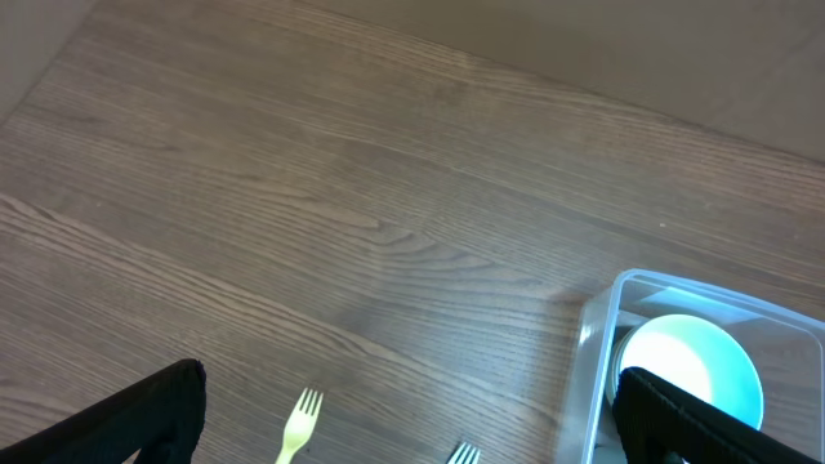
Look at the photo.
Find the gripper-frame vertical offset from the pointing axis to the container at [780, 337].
down by 17.0 centimetres
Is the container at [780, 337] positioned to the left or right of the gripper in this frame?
right
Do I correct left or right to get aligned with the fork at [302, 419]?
left
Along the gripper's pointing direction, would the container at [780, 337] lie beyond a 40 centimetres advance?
nope
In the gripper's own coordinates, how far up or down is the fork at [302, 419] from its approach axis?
down by 26.3 centimetres
